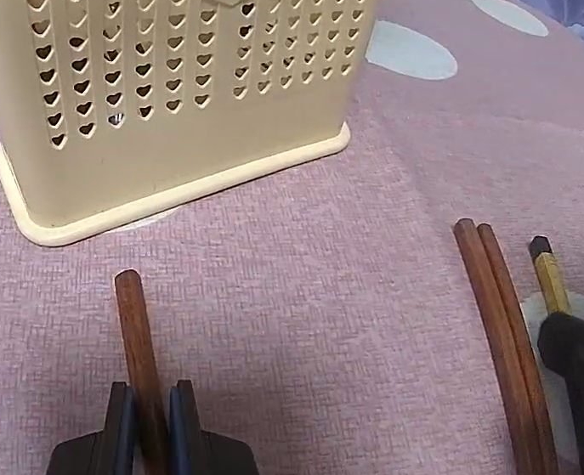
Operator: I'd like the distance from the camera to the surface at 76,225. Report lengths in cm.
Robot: Approx. 15.0 centimetres.
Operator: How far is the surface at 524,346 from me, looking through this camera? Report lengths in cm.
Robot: Approx. 15.1 centimetres.
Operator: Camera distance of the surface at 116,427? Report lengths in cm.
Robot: Approx. 9.0 centimetres.
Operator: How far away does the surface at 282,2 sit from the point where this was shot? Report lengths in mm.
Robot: Approx. 137 millimetres.
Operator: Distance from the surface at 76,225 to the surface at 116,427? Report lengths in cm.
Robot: Approx. 8.0 centimetres.
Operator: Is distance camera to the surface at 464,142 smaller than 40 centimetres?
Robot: Yes.
